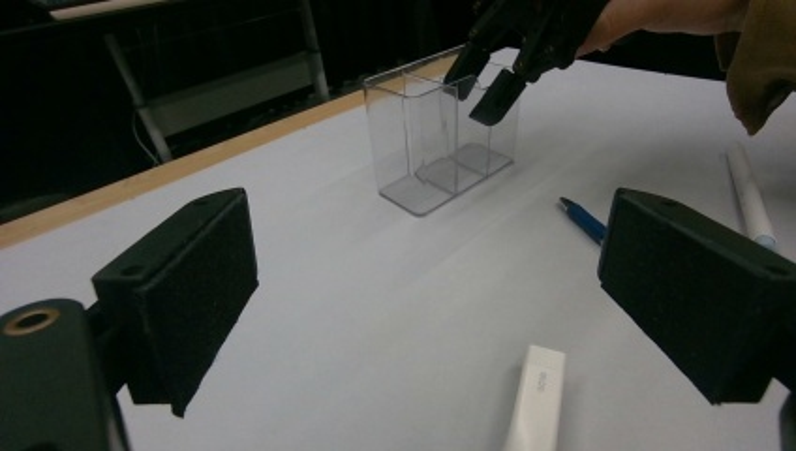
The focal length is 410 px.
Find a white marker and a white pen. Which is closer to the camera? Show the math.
White marker: at (537, 406), depth ≈ 18.2 cm
White pen: at (748, 192), depth ≈ 30.1 cm
Comparison: 18.2 < 30.1
Answer: white marker
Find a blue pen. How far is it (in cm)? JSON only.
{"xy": [579, 215], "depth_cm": 30.4}
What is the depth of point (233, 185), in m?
0.411
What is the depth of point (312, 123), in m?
0.568
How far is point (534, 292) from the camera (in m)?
0.263
